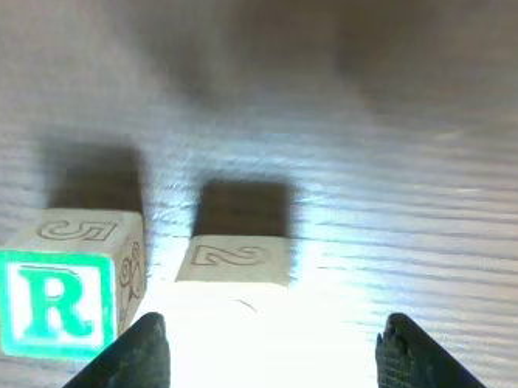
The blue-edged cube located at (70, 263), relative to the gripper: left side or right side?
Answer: Easy: left.
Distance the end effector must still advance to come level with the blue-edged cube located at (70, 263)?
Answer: 2.7 cm ahead.
